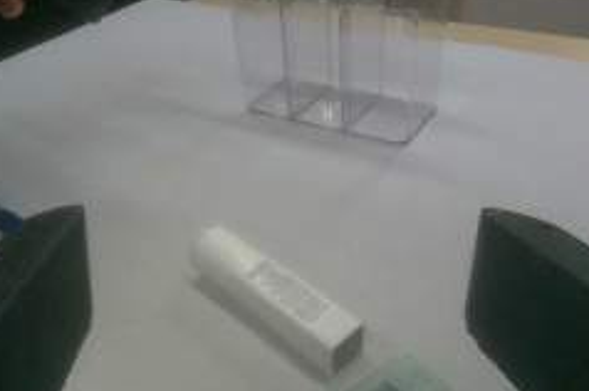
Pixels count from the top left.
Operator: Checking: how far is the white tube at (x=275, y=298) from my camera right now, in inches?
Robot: The white tube at (x=275, y=298) sits about 8.8 in away.
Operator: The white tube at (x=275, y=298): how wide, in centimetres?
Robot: Around 2.2 cm across.
